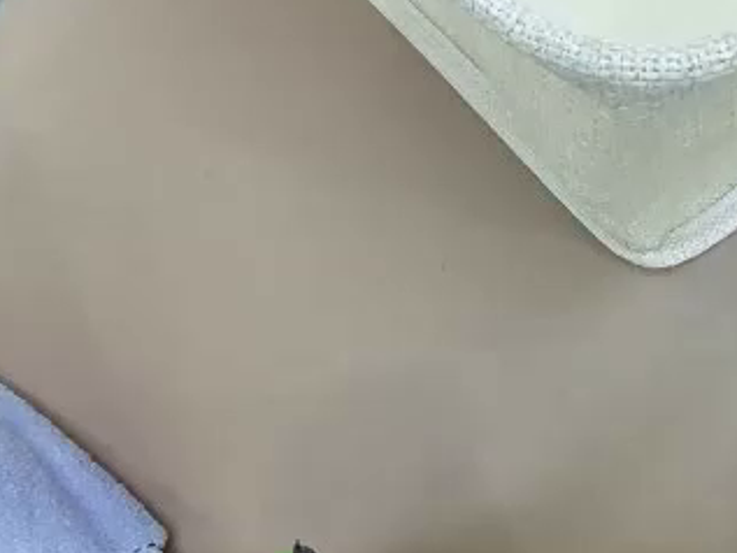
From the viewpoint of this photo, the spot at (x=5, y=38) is 0.34 m away.
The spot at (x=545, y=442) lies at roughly 0.24 m from the camera.
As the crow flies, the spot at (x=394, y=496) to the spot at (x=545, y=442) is 0.05 m.
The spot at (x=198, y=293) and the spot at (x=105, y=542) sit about 0.09 m from each other.
